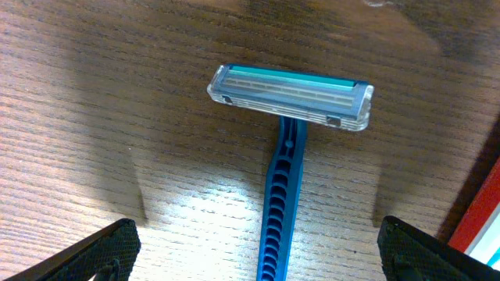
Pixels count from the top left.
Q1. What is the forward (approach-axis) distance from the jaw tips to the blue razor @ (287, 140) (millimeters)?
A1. around 8 mm

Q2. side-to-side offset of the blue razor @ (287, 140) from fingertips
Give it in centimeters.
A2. right 1.3 cm

